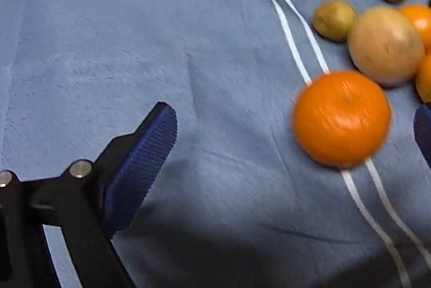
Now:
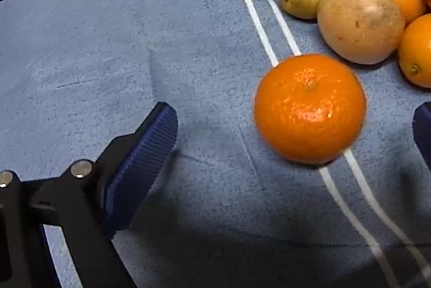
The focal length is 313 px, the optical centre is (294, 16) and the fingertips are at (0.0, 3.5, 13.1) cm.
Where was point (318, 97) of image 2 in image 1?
[356, 107]
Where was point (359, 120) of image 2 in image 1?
[385, 131]
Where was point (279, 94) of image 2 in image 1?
[321, 101]
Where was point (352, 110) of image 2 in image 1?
[382, 122]
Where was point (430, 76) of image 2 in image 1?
out of view
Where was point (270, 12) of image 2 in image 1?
[302, 31]
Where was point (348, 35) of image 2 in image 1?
[376, 58]
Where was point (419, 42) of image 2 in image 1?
out of view
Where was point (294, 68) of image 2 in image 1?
[333, 80]
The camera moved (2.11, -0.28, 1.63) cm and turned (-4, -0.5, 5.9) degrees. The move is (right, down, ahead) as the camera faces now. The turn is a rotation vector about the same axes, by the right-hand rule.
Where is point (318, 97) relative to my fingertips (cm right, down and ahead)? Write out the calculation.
Match in image 1: (356, 107)
Lens distortion: small
With the camera's turn undone = (356, 107) rotated by (4, 0.5, -5.9) degrees = (366, 77)
Parallax in x = 366 - 318 = 48 px
Pixels from centre = 366 - 294 = 72 px
Depth = (focal length × move right - pixels from centre × move ahead) / parallax = (313 × 2.11 - 72 × 1.63) / 48 = (660.43 - 117.36) / 48 = 543.07 / 48 = 11.3 cm
Right of the camera = (x - centre x) × depth / focal length = (318 - 294) × 11.3 / 313 = 0.9 cm
Down from the camera = (y - centre y) × depth / focal length = (97 - 16) × 11.3 / 313 = 2.9 cm
From the fingertips = (right, down, depth) - fingertips = (0.9, 2.9, 11.3) - (0.0, 3.5, 13.1) = (0.9, -0.6, -1.8) cm
Between the fingers? yes
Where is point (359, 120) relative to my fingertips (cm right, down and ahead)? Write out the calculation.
Match in image 1: (385, 131)
Lens distortion: too large to triangulate
Depth ≈ 11.3 cm
Right of the camera ≈ 2.5 cm
Down from the camera ≈ 3.9 cm
From the fingertips = (right, down, depth) - fingertips = (2.5, 3.9, 11.3) - (0.0, 3.5, 13.1) = (2.5, 0.4, -1.8) cm
Between the fingers? maybe
